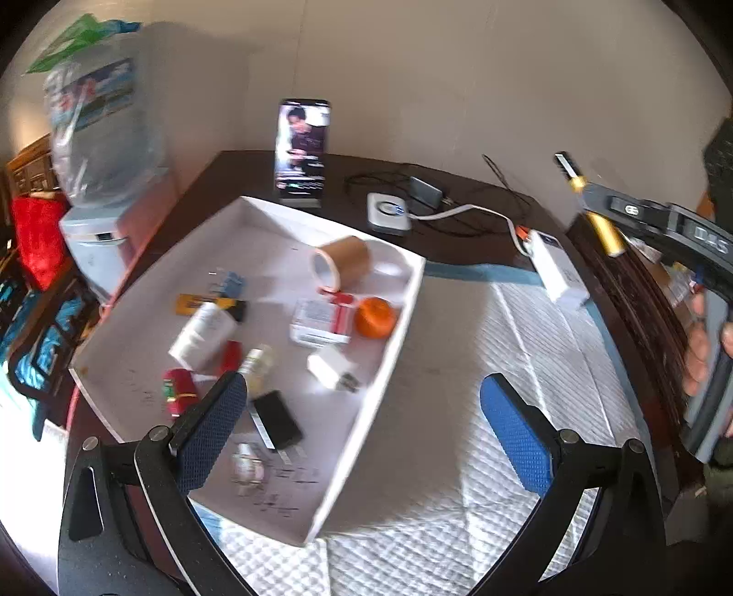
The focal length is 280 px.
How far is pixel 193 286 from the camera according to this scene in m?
0.276

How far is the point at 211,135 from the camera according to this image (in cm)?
53.3

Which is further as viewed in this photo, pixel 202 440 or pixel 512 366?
pixel 512 366

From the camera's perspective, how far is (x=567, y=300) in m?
0.362

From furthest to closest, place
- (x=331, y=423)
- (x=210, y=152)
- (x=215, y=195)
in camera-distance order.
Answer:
1. (x=210, y=152)
2. (x=215, y=195)
3. (x=331, y=423)

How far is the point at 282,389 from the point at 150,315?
0.549 ft

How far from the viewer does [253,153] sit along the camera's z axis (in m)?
0.544

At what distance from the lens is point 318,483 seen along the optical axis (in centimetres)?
17.9

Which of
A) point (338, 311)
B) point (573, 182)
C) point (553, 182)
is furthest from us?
point (553, 182)

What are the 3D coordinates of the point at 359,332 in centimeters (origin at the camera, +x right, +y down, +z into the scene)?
(-0.3, 3.1, 26.8)

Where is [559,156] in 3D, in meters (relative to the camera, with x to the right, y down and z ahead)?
(0.135, -0.099, 0.141)

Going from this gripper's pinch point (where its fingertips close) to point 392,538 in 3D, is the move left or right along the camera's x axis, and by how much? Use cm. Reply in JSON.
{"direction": "right", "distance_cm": 2.3}

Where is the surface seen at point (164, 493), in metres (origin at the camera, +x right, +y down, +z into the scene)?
(-0.047, 0.045, 0.042)

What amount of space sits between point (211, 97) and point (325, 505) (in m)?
0.758

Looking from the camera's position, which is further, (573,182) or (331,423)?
(331,423)

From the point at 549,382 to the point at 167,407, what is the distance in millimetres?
400

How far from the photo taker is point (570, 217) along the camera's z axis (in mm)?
759

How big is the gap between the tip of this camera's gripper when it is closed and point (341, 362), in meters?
0.097

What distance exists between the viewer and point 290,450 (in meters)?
0.192

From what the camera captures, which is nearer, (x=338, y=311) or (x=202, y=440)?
(x=202, y=440)

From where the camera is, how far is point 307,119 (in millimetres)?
358

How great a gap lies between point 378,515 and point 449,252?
350 mm

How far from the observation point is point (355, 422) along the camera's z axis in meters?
0.218

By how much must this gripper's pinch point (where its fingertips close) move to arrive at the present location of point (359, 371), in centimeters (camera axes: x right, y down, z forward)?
(-0.4, 3.0, 12.0)

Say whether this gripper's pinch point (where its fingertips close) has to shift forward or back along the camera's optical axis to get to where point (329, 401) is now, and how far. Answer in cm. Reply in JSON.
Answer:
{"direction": "forward", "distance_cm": 9.6}

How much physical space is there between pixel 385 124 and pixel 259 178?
32.3 cm

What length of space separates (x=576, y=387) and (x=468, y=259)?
0.800 feet
